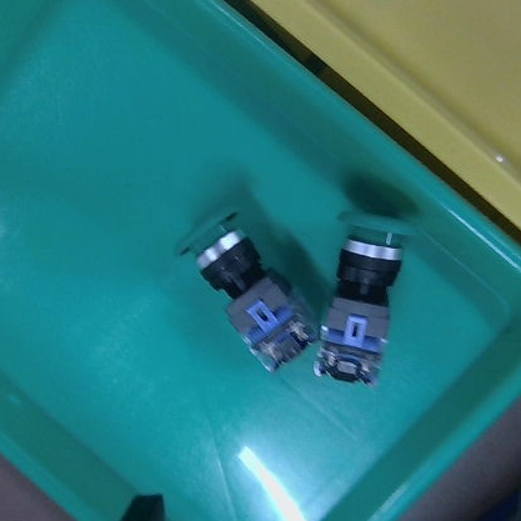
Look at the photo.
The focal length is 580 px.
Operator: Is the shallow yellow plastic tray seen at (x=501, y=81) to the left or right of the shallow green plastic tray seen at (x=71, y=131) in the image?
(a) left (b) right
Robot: (b)
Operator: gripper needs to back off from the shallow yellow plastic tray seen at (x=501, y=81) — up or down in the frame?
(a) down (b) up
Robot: (a)
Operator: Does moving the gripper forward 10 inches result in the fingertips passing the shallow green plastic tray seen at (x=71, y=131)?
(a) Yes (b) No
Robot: (a)
